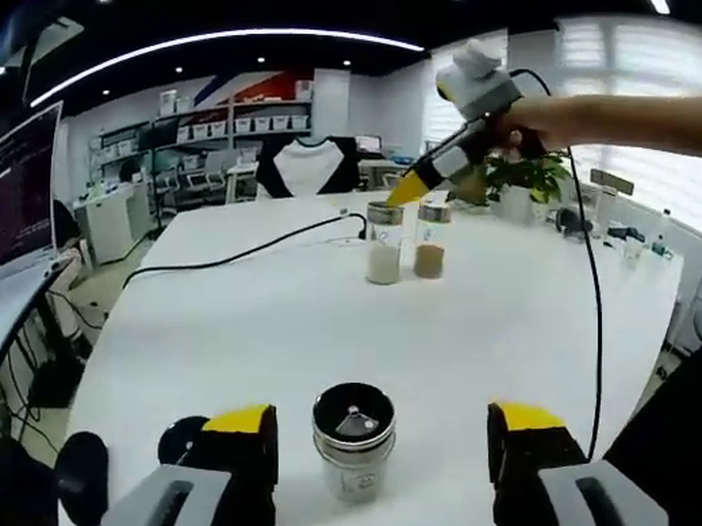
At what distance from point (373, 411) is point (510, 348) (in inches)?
9.68

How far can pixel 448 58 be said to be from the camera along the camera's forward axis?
10.584 ft

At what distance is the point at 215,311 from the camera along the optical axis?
0.369 m

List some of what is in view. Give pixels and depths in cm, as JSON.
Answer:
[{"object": "seasoning bottle", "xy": [352, 441], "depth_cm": 11.6}, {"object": "white table", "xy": [268, 341], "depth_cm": 31.7}]

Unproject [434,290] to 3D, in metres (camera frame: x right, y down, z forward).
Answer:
(0.131, 0.042, 0.432)

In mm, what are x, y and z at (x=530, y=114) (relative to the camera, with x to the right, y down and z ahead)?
(161, -144, 200)

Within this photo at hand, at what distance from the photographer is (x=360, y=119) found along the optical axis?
513.0cm

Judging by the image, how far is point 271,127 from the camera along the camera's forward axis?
4493 millimetres

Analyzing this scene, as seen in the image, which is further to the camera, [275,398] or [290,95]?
[290,95]

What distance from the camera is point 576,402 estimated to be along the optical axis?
0.199 metres

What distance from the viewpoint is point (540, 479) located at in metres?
0.045

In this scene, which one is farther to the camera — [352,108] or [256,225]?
[352,108]

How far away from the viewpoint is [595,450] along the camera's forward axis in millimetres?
140

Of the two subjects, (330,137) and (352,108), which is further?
(352,108)

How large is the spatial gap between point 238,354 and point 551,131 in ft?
1.300

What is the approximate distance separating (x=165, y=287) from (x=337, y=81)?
544.8cm

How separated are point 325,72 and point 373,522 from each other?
579.1 centimetres

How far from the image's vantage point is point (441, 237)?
0.452 m
